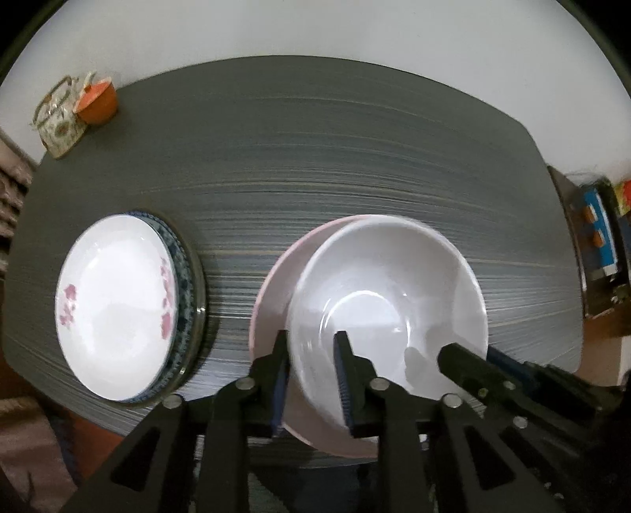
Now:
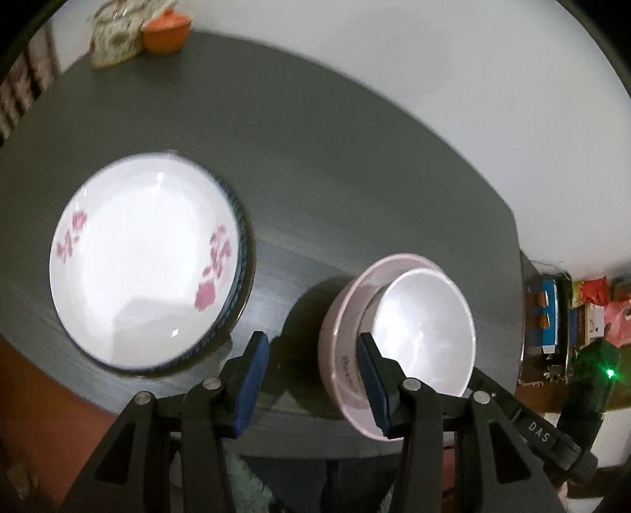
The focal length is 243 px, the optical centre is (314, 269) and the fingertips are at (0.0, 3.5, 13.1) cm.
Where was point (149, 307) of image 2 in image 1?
[132, 346]
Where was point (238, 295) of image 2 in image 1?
[193, 317]
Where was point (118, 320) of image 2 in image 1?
[116, 361]
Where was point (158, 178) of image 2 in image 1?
[113, 236]
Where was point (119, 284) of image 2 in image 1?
[110, 333]
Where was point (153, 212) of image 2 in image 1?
[116, 266]
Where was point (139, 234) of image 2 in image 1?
[112, 288]
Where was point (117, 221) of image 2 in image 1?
[96, 282]
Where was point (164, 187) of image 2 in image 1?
[118, 242]
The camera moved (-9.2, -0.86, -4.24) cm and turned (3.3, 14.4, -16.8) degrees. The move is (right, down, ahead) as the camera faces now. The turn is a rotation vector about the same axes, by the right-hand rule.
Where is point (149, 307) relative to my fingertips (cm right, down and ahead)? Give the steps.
Match in image 1: (132, 346)
Lens distortion: too large to triangulate
Depth ~ 16.4 cm
Right of the camera ~ -13.6 cm
Down from the camera ~ 3.1 cm
Offset = (right, down, depth) - fingertips = (-13.6, 3.1, 16.4) - (0.0, 3.5, 13.1) = (-13.6, -0.4, 3.3) cm
Between the fingers? no
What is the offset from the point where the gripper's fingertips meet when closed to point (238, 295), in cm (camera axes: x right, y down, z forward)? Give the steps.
Match in image 1: (193, 317)
Lens distortion: too large to triangulate
Depth ~ 19.3 cm
Right of the camera ~ -6.3 cm
Down from the camera ~ 2.1 cm
Offset = (right, down, depth) - fingertips = (-6.3, 2.1, 19.3) - (0.0, 3.5, 13.1) = (-6.3, -1.4, 6.2) cm
Between the fingers? no
